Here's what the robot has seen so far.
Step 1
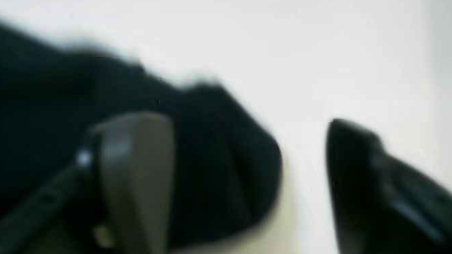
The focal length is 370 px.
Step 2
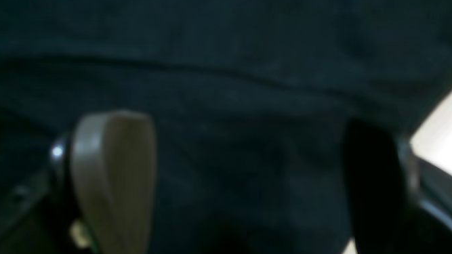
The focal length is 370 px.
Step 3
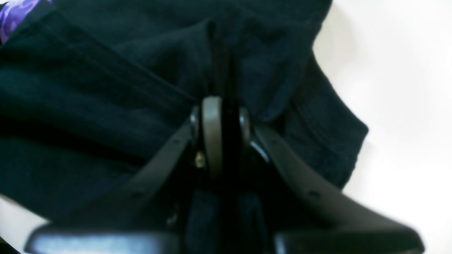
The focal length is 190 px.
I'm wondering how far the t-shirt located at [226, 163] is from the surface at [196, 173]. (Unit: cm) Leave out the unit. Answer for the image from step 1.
1.7

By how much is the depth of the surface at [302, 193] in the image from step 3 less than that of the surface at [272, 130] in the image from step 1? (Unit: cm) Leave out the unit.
16.4

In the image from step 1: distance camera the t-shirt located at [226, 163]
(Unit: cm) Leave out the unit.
20.6

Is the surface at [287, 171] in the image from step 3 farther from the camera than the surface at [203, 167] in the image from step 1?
Nope

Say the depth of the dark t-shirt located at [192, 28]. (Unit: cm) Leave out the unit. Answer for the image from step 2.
18.9

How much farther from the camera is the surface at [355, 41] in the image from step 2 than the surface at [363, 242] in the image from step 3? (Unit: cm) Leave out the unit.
13.9

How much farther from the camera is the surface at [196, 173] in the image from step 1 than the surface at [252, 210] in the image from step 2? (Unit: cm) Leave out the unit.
4.7

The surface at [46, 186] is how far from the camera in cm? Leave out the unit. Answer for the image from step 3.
13.2

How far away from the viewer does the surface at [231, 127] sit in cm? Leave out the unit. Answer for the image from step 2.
17.1

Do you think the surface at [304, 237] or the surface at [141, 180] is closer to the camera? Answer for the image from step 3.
surface at [304, 237]

